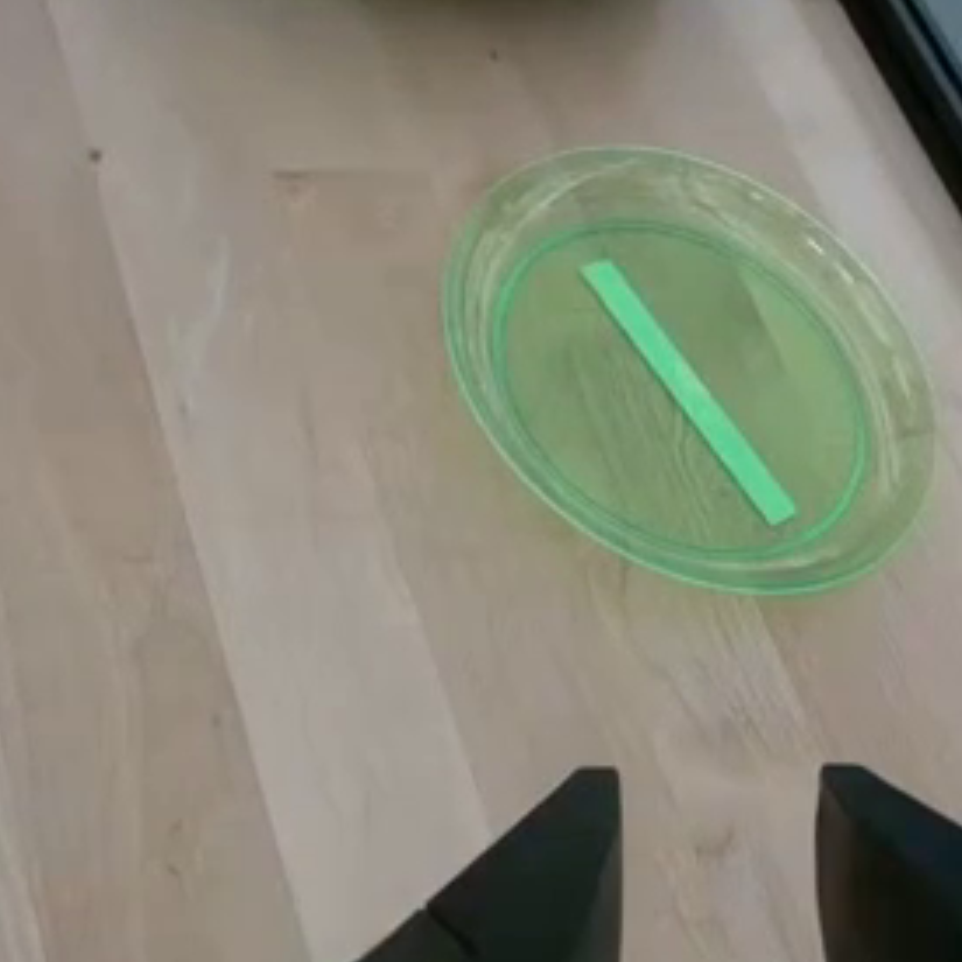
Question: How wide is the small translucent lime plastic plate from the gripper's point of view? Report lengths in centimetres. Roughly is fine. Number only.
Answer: 16

